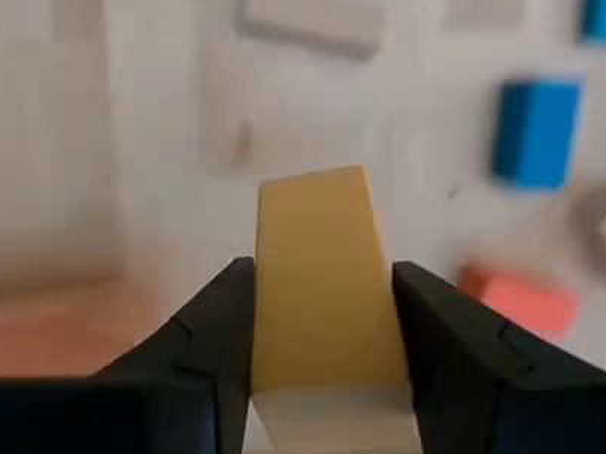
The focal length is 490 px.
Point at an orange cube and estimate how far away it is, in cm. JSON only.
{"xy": [538, 305], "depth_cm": 28.4}
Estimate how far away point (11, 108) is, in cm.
26.0
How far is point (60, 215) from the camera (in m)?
0.275
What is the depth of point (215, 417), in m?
0.064
